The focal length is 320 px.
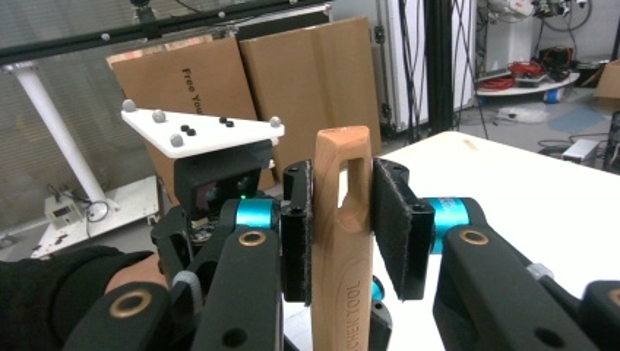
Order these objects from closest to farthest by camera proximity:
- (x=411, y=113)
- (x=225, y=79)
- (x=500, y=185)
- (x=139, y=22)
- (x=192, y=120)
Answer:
1. (x=192, y=120)
2. (x=500, y=185)
3. (x=139, y=22)
4. (x=411, y=113)
5. (x=225, y=79)

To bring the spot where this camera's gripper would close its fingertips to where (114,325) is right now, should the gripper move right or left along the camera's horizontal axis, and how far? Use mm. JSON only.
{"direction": "left", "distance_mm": 39}

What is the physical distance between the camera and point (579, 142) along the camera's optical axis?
1555mm

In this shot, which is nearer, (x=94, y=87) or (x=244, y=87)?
(x=244, y=87)

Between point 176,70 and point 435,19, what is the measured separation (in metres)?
1.250

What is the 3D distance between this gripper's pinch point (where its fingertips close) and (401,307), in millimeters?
265

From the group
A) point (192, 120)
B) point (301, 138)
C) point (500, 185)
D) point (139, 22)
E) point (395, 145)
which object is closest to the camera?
point (192, 120)

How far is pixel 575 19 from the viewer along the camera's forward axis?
9.029ft

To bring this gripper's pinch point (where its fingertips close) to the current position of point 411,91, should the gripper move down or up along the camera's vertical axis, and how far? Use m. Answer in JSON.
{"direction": "up", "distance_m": 0.359}

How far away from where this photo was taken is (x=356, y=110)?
205.9 cm

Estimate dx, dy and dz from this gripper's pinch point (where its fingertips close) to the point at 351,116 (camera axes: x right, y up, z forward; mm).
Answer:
(259, 384, 1943)

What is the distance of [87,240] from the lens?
1801 millimetres

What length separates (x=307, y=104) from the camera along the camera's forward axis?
1.892 metres

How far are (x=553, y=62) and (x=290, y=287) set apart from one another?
3566 millimetres

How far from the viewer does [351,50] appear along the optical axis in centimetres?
191.9

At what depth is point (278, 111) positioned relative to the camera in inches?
72.15

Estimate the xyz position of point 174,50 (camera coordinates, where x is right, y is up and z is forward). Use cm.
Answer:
(-68.6, 62.9, 160.0)

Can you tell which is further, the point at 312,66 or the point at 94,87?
the point at 94,87

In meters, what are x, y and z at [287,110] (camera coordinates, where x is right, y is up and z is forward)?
(-0.133, 0.374, 1.852)

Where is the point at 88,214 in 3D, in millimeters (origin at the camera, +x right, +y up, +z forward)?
(-1402, -250, 1993)

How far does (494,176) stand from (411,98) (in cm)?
91.5

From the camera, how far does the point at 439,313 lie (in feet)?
0.244

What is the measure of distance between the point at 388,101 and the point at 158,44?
4.760ft

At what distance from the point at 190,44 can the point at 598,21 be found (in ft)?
10.598

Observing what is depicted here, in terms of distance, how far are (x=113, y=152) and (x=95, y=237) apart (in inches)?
28.47

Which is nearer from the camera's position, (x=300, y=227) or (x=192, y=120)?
(x=300, y=227)

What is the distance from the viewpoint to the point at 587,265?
0.327 meters
